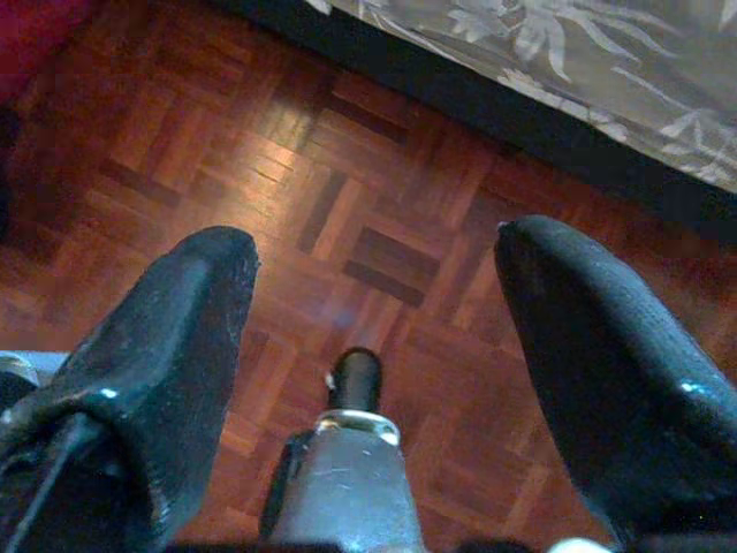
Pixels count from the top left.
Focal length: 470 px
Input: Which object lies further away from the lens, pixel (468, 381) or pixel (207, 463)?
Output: Pixel (468, 381).
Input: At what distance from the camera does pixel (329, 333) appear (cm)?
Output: 66.7 cm.
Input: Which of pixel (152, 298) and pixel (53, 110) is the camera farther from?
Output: Pixel (53, 110).
